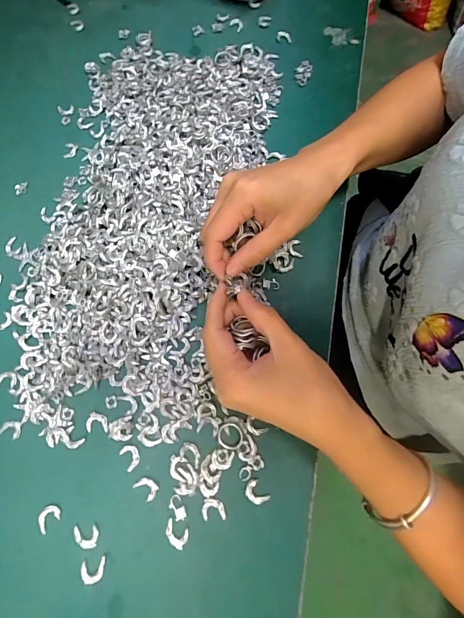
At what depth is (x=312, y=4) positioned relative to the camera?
1.414ft

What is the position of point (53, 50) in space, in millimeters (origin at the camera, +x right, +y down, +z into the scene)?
(-235, -343, 391)

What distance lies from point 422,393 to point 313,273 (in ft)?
0.430

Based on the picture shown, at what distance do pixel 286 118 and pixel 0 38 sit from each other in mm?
393

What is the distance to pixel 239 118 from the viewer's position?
0.371 metres

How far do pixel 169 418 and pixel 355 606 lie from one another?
0.988 m

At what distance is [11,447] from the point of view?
29.7 cm

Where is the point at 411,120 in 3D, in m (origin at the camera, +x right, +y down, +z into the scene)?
(0.157, -0.171, 0.305)

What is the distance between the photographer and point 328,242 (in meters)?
0.357

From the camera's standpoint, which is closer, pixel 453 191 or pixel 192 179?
pixel 453 191

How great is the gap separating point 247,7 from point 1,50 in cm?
33.4

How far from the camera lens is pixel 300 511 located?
309mm

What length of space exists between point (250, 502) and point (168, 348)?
0.448 ft

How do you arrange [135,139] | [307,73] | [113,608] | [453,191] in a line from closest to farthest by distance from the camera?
[453,191] < [113,608] < [135,139] < [307,73]

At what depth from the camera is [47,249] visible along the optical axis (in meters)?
0.325

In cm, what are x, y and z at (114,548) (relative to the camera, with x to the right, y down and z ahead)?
(-9.3, 17.9, 29.3)

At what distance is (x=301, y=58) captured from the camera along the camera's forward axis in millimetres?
404

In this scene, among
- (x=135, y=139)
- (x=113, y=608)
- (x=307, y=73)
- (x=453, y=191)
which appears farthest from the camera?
(x=307, y=73)

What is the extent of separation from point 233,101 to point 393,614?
119.0cm

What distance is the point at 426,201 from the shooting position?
253mm

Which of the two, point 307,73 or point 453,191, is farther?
point 307,73

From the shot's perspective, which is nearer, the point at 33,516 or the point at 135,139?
the point at 33,516

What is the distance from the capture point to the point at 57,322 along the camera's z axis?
30.9 cm
